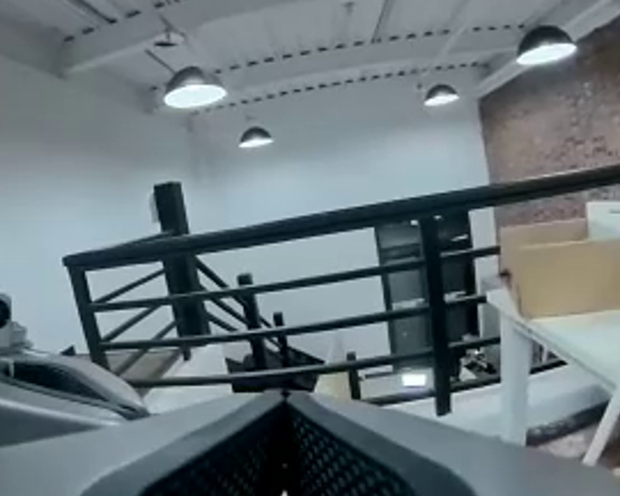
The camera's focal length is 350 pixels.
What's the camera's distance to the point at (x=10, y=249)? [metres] About 2.167 metres.
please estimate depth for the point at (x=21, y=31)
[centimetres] About 213.0 centimetres.
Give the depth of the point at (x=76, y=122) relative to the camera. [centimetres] About 300.4 centimetres.
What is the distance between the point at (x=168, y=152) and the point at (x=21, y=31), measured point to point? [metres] About 3.010 metres.
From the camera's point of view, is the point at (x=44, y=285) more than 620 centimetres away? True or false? False.
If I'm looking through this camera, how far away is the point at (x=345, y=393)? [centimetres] About 546.5 centimetres.
